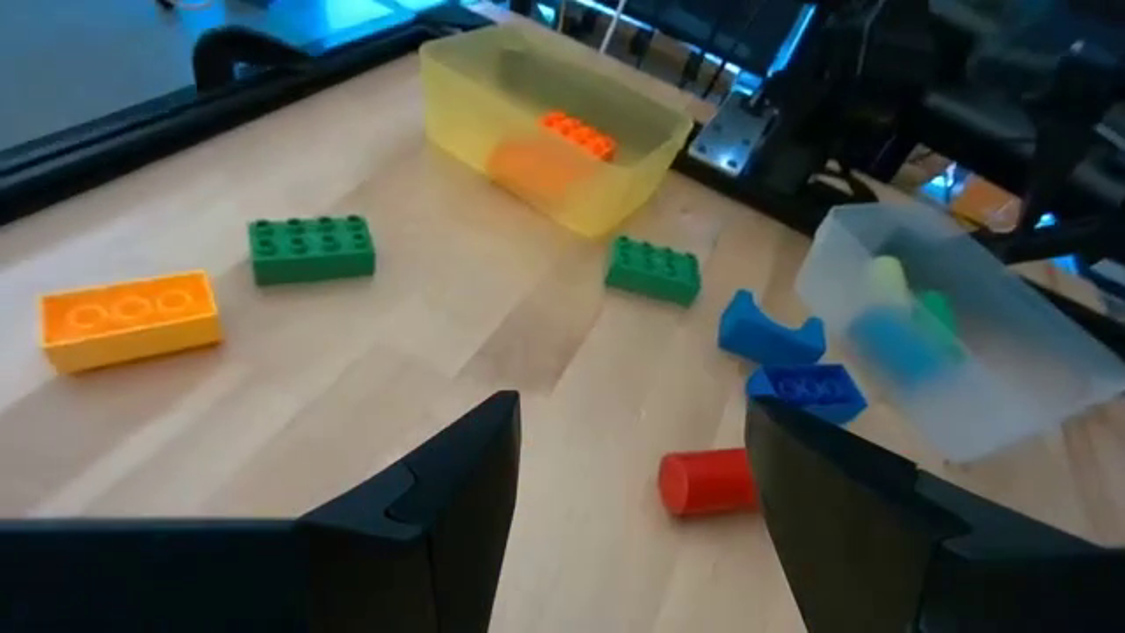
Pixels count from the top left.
Would pushing the blue brick located at (807, 391) to the right, as seen from the camera, move it toward the orange brick located at (130, 317)? no
Suppose an object were set at the exact midpoint of the orange brick located at (130, 317) and the blue brick located at (807, 391). Would it show up left of the orange brick located at (130, 317) in the image? no
Splitting the image with a vertical line between the longer green brick located at (312, 247) and the small green brick located at (654, 269), is the longer green brick located at (312, 247) in the left or right part? left
